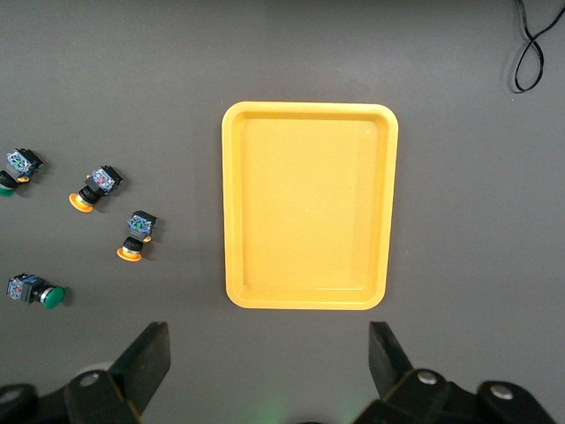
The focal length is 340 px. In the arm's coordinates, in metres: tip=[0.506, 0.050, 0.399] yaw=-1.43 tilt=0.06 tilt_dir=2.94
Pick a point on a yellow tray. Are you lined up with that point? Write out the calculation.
Yellow tray: pixel (309, 203)
Where the gripper would land: (280, 207)
Error right in the picture ≈ 0.046 m
Error up in the picture ≈ 0.006 m
Picture right, in the arm's axes = (cos(yaw), sin(yaw)) = (cos(-1.43), sin(-1.43)) = (0.140, -0.990)
Picture up, in the arm's axes = (-sin(yaw), cos(yaw)) = (0.990, 0.140)
Move = error right × picture right + error up × picture up = 0.046 × (0.140, -0.990) + 0.006 × (0.990, 0.140) = (0.012, -0.045) m
Goal = tip + move = (0.506, 0.050) + (0.012, -0.045) = (0.518, 0.005) m
Length of the move = √(0.012² + (-0.045)²) = 0.047 m
Lined up (within 0.02 m)? 0.047 ≥ 0.02, so no
